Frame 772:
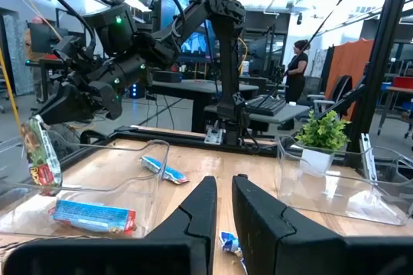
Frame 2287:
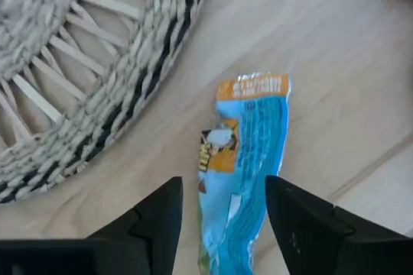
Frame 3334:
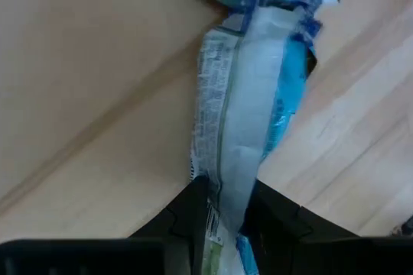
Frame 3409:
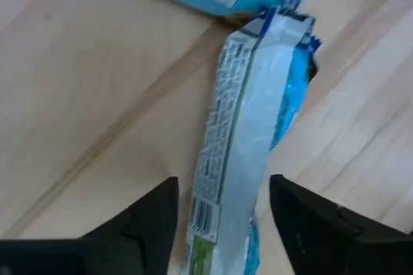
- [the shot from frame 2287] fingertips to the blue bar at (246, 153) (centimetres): 2.5
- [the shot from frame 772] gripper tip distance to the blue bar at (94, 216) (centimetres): 31.3
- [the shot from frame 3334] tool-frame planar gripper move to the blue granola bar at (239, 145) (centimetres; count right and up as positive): [0.4, 2.5]
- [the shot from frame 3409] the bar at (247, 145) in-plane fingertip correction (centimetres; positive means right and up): [0.8, 2.1]
